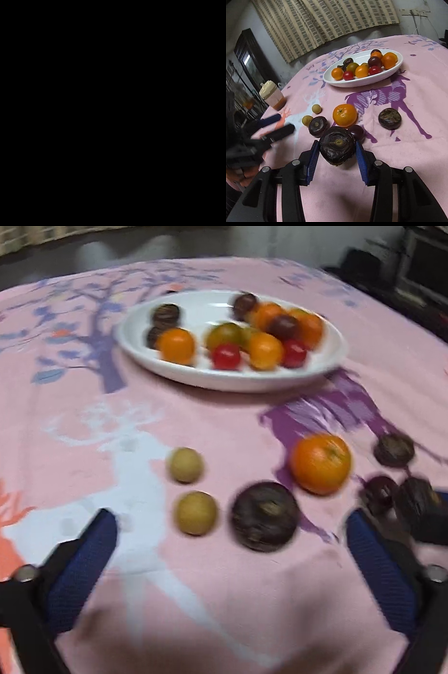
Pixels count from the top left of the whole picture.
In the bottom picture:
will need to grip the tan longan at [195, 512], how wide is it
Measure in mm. about 25 mm
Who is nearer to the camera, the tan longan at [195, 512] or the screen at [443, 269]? the tan longan
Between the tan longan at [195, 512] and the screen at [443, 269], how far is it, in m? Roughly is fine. about 1.64 m
